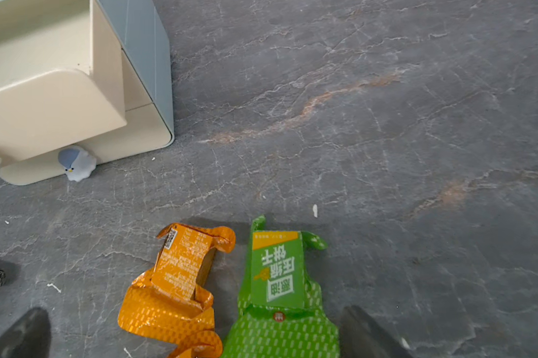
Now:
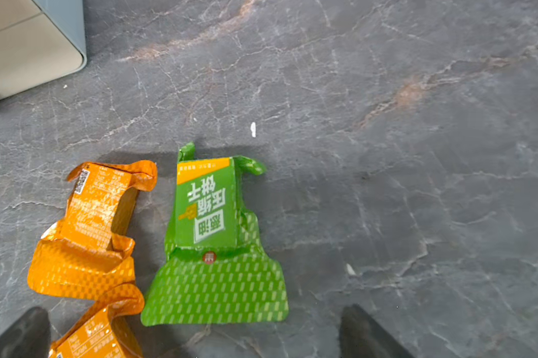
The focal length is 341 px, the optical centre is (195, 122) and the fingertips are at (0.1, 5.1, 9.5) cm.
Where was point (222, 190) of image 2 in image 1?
[291, 258]
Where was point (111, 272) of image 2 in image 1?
[194, 318]
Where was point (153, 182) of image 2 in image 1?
[230, 245]
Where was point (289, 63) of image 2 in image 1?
[346, 157]
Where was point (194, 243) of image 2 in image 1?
[267, 302]
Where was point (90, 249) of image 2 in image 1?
[174, 298]
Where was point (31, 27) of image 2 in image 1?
[142, 112]
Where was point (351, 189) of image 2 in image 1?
[403, 271]
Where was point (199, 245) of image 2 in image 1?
[271, 304]
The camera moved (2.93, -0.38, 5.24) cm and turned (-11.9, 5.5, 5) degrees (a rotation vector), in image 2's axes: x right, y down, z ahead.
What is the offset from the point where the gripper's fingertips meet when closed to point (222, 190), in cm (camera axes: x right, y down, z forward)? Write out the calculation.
In image 1: (291, 258)
Lens distortion: small
Without the rotation = (291, 258) rotated by (11.9, -5.5, -5) degrees = (260, 172)
Disparity in x = 260 − 222 = 38 px
Pixels from centre = 260 − 195 = 65 px
Depth = (focal length × move right − pixels from centre × move ahead) / disparity = (341 × 2.93 − 65 × 5.24) / 38 = (999.13 − 340.6) / 38 = 658.53 / 38 = 17.3 cm
Right of the camera ≈ 1.4 cm
Down from the camera ≈ 3.2 cm
Offset = (right, down, depth) − fingertips = (1.4, 3.2, 17.3) − (0.1, 5.1, 9.5) = (1.3, -1.9, 7.8) cm
If I closed now, would that point be between the fingertips? no
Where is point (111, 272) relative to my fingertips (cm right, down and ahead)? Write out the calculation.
In image 1: (194, 318)
Lens distortion: small
Without the rotation = (194, 318) rotated by (11.9, -5.5, -5) degrees = (175, 234)
Disparity in x = 175 − 111 = 64 px
Pixels from centre = 175 − 195 = -20 px
Depth = (focal length × move right − pixels from centre × move ahead) / disparity = (341 × 2.93 − (-20) × 5.24) / 64 = (999.13 − (-104.8)) / 64 = 1103.93 / 64 = 17.2 cm
Right of the camera ≈ -4.2 cm
Down from the camera ≈ 7.1 cm
Offset = (right, down, depth) − fingertips = (-4.2, 7.1, 17.2) − (0.1, 5.1, 9.5) = (-4.3, 2.0, 7.7) cm
If I closed now, would that point be between the fingertips? no
